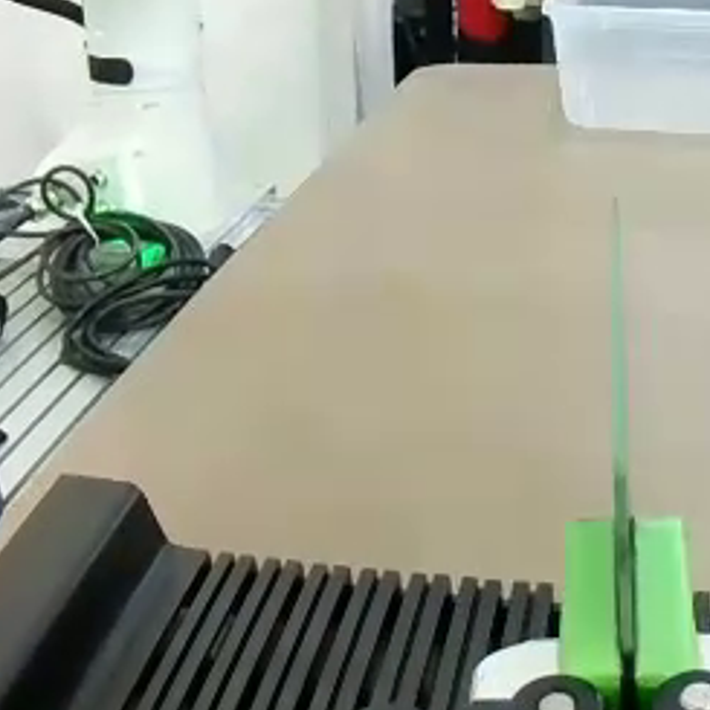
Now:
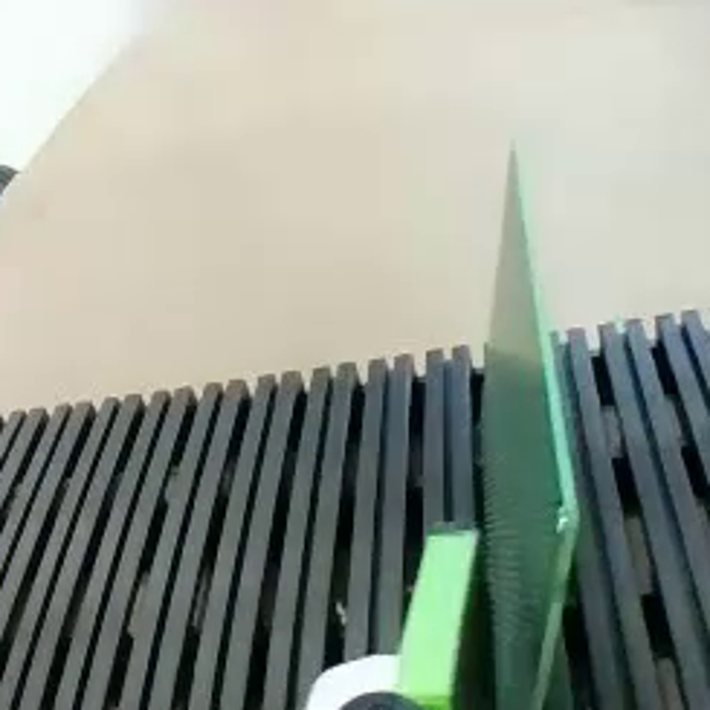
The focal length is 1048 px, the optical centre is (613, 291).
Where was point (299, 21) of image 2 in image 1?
[504, 175]
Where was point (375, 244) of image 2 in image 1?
[571, 454]
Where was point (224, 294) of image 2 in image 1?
[425, 471]
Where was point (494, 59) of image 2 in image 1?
[691, 267]
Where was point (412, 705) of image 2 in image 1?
on the gripper
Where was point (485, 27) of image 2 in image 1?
[684, 228]
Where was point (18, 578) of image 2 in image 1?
out of view
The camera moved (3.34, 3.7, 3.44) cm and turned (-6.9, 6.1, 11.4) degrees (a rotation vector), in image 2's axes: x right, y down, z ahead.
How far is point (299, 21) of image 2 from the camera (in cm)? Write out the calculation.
In image 1: (504, 175)
Lens distortion: too large to triangulate
Depth ≈ 64.9 cm
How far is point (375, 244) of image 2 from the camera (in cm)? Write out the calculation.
In image 1: (571, 454)
Lens distortion: small
With the camera's turn undone = (571, 454) rotated by (6.9, -6.1, -11.4) degrees = (481, 344)
Parallax in x = 481 - 375 = 106 px
Pixels from centre = 481 - 613 = -132 px
Depth = (focal length * move right - pixels from centre * move ahead) / parallax = (1048 * 3.34 - (-132) * 3.44) / 106 = (3500.32 - (-454.08)) / 106 = 3954.4 / 106 = 37.3 cm
